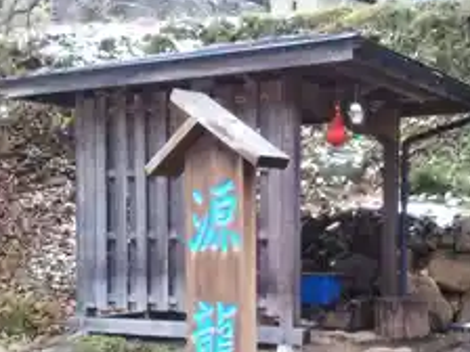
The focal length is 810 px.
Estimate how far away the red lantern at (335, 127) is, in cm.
682.4
